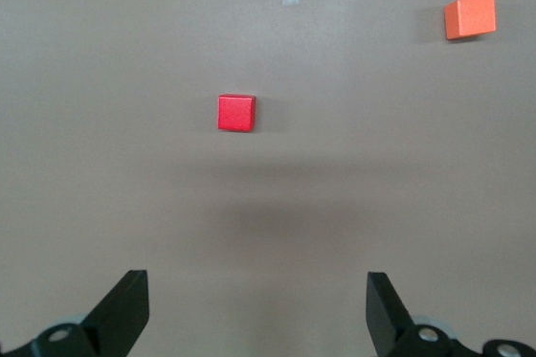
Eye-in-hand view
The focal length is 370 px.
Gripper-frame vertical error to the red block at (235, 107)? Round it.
8 cm up
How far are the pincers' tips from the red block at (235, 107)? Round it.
40 cm
